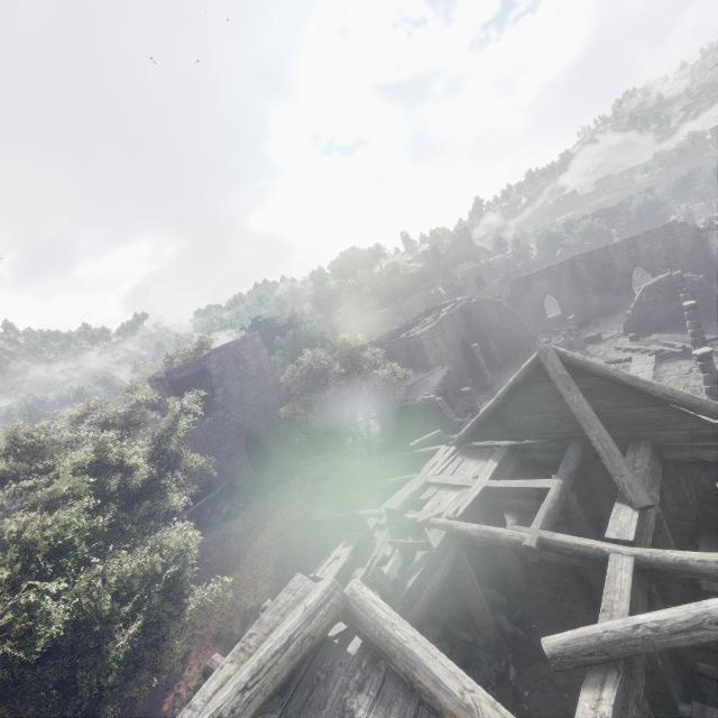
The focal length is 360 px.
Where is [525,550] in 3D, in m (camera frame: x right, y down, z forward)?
(3.75, 4.31, 8.09)

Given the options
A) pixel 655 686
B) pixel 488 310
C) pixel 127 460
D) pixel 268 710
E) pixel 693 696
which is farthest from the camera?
pixel 488 310

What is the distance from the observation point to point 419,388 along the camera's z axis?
84.3 ft

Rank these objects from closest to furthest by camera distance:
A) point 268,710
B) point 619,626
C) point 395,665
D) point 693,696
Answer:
point 268,710, point 395,665, point 619,626, point 693,696

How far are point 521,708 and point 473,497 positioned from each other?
479cm

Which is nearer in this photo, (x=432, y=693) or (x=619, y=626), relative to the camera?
(x=432, y=693)

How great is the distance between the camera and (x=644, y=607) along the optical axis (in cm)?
642

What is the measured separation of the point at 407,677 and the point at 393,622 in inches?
19.7

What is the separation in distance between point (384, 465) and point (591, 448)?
36.7 ft

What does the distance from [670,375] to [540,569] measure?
16.3m

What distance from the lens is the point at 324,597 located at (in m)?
4.27

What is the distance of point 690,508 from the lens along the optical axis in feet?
33.4

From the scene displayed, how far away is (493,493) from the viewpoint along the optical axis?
35.5 feet

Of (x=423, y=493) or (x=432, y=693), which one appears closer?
(x=432, y=693)

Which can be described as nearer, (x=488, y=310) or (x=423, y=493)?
(x=423, y=493)

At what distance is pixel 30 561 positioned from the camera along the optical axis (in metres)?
6.75

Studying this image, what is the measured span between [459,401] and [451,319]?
881 centimetres

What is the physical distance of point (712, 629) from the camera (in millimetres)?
5016

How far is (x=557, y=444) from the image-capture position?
1159 cm

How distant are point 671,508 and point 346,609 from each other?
11.2m

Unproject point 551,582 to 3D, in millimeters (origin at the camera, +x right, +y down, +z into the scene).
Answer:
(6142, 7145, 11461)

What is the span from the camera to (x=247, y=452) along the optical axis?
29.1 meters

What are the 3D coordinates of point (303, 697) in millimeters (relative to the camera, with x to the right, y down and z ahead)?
(-580, 3531, 3748)
